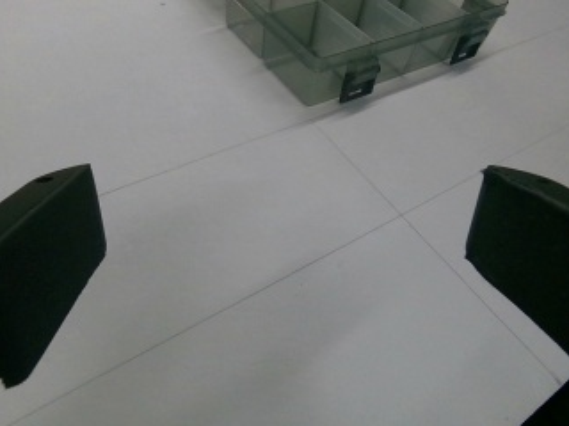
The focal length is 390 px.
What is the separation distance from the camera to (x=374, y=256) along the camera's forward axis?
21.2cm

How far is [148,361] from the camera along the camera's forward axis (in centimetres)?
16.4

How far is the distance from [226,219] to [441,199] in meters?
0.132

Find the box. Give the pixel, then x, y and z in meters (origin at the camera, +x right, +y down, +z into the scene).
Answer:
(363, 45), at (0.052, -0.110, 0.256)

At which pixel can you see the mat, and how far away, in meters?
[379,201], 0.235 meters

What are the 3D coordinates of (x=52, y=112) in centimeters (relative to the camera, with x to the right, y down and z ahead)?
(-15.3, -6.6, 24.3)

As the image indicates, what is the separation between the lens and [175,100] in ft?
0.870

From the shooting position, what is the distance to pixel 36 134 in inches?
9.08

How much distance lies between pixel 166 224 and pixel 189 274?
3.3 cm

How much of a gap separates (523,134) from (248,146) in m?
0.203

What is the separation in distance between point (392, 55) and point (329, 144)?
0.087m

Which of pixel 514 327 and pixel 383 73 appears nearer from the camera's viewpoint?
pixel 514 327

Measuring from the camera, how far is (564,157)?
0.283m

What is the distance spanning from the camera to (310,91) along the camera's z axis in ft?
0.878

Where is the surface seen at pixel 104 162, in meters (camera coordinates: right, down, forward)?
(-0.108, -0.030, 0.225)

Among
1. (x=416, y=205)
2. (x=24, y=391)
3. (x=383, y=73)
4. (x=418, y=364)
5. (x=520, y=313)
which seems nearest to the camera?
(x=24, y=391)

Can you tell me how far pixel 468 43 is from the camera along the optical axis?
316 millimetres

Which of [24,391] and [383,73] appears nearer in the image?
[24,391]

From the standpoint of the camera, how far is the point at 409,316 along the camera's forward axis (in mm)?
194
